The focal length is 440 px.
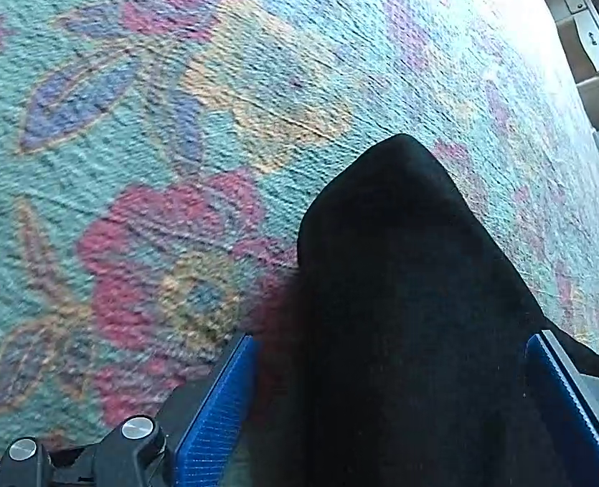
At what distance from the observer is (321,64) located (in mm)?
196

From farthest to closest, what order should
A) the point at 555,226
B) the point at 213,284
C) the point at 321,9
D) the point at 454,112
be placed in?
1. the point at 555,226
2. the point at 454,112
3. the point at 321,9
4. the point at 213,284

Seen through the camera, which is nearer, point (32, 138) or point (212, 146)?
point (32, 138)

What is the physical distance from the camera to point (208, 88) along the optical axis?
145 millimetres

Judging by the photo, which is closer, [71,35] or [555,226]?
[71,35]

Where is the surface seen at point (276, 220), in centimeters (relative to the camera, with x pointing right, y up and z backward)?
(-0.8, 0.8, -15.6)

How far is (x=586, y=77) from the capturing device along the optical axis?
6.664 ft

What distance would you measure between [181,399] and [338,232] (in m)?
0.076

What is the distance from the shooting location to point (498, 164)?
34.1 cm

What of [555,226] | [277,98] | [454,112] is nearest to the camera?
[277,98]

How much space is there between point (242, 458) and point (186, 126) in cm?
10.5

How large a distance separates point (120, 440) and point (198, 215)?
0.239 feet

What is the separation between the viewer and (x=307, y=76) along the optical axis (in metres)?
0.186

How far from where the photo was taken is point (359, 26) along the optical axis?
0.231 meters

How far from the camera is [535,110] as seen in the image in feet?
1.697

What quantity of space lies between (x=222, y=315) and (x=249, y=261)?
0.021 meters

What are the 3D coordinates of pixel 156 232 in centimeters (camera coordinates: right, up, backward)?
(-4.2, 0.3, -12.2)

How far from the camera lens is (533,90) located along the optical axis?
1.814 ft

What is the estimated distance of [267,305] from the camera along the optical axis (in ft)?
0.472

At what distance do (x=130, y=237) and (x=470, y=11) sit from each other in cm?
47.1

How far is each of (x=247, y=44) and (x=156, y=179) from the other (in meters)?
0.074

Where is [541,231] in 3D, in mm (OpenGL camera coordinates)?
(238, 11, -389)

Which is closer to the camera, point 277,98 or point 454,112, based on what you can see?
point 277,98
